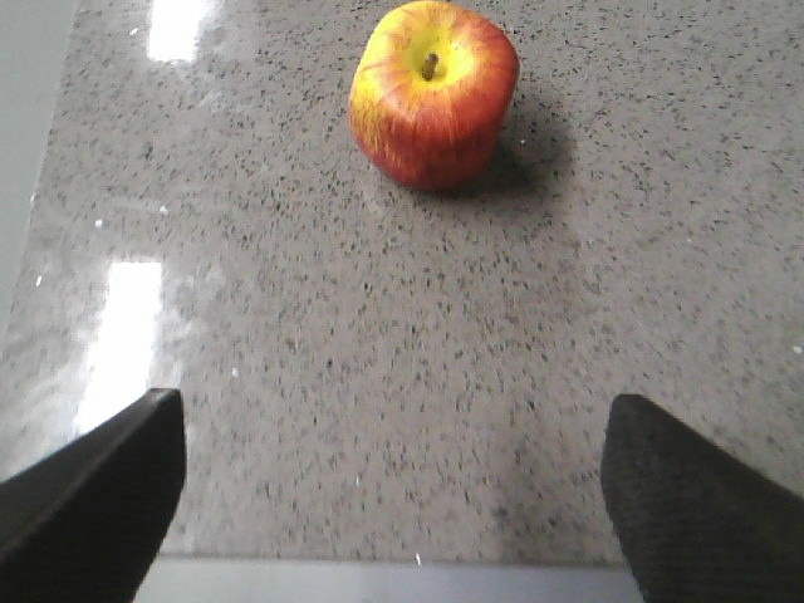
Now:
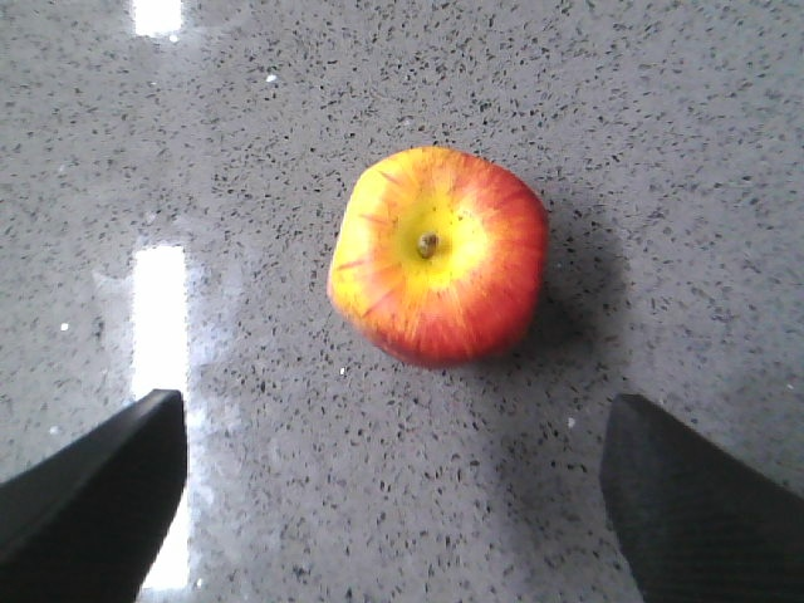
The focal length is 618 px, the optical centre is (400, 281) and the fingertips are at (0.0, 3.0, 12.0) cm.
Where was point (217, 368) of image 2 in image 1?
[243, 189]
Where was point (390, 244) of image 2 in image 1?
[403, 54]
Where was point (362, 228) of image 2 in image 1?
[384, 41]
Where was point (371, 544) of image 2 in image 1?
[352, 329]
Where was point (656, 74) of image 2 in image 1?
[611, 16]
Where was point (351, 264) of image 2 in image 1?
[372, 66]
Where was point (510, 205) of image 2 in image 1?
[493, 41]
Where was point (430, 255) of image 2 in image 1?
[430, 77]
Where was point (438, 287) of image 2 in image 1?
[435, 88]
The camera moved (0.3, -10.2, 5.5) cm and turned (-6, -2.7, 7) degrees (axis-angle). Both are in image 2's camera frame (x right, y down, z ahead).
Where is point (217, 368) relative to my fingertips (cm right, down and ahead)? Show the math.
Match in image 1: (243, 189)
Lens distortion: small
Without the rotation = (243, 189) rotated by (6, 2.7, -7) degrees = (257, 142)
Shift in y = 142 - 368 = -226 px
Pixels from centre = 142 - 281 = -139 px
Depth = (focal length * move down - pixels from centre * move ahead) / shift = (618 * (-10.2) - (-139) * 5.5) / (-226) = (-6303.6 - (-764.5)) / (-226) = -5539.1 / (-226) = 24.5 cm
Right of the camera = (x - centre x) * depth / focal length = (217 - 400) * 24.5 / 618 = -7.3 cm
Down from the camera = (y - centre y) * depth / focal length = (368 - 281) * 24.5 / 618 = 3.4 cm
From the fingertips = (right, down, depth) - fingertips = (-7.3, 3.4, 24.5) - (0.0, 3.0, 12.0) = (-7.3, 0.4, 12.5) cm
Between the fingers? no
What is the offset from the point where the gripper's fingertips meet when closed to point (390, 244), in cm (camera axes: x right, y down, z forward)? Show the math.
Match in image 1: (403, 54)
Lens distortion: small
Without the rotation = (403, 54) rotated by (6, 2.7, -7) degrees = (400, -23)
Shift in y = -23 - 244 = -267 px
Pixels from centre = -23 - 281 = -304 px
Depth = (focal length * move down - pixels from centre * move ahead) / shift = (618 * (-10.2) - (-304) * 5.5) / (-267) = (-6303.6 - (-1672)) / (-267) = -4631.6 / (-267) = 17.3 cm
Right of the camera = (x - centre x) * depth / focal length = (390 - 400) * 17.3 / 618 = -0.3 cm
Down from the camera = (y - centre y) * depth / focal length = (244 - 281) * 17.3 / 618 = -1.0 cm
From the fingertips = (right, down, depth) - fingertips = (-0.3, -1.0, 17.3) - (0.0, 3.0, 12.0) = (-0.3, -4.0, 5.3) cm
Between the fingers? no
